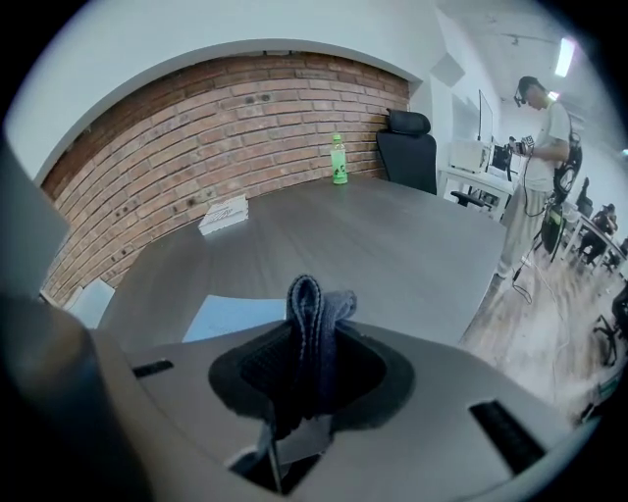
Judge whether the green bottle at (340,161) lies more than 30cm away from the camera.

yes

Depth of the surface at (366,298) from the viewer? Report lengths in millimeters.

Estimated at 186mm.

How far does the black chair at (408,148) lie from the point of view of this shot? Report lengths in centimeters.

Approximately 72.1cm.

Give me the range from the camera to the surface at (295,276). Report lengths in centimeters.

23.7cm, roughly.

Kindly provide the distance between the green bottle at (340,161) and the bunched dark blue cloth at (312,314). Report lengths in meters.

Somewhere around 0.647m.

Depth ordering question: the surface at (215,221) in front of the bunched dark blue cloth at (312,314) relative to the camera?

no

